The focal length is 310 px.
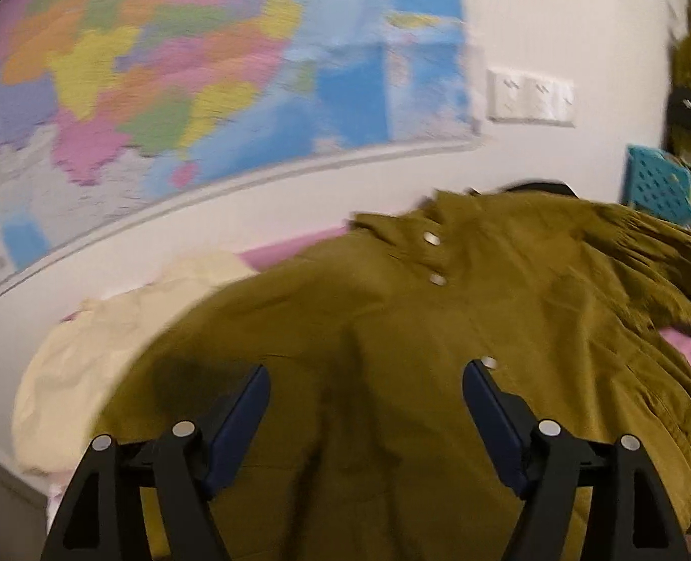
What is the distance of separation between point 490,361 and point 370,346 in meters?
0.117

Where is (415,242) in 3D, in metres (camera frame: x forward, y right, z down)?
(0.370, 0.085, -0.046)

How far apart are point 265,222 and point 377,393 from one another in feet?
0.801

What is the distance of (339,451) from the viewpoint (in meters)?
0.207

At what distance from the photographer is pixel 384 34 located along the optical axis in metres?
0.273

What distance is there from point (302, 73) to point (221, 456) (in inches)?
13.44

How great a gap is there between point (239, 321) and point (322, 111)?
0.790ft

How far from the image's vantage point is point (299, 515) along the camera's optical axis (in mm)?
166

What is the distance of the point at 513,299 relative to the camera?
318 millimetres

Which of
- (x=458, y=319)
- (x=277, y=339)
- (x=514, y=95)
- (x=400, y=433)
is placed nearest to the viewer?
(x=400, y=433)

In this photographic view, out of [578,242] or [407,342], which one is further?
[578,242]

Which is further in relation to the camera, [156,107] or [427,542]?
[156,107]

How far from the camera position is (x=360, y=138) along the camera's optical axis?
0.349m

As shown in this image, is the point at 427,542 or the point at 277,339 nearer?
the point at 427,542

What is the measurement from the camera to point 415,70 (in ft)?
1.046

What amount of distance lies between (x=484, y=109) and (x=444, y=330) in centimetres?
33.6

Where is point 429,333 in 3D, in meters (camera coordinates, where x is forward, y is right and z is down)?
(0.298, 0.083, 0.053)

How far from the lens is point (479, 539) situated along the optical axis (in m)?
0.132

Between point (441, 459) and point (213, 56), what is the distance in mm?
420

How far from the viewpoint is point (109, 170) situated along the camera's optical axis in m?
0.264

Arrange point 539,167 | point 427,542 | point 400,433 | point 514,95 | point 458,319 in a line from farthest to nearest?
point 539,167 > point 514,95 > point 458,319 > point 400,433 > point 427,542

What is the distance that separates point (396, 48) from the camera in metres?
0.290

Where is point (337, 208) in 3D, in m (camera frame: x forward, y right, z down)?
(0.397, -0.011, -0.094)
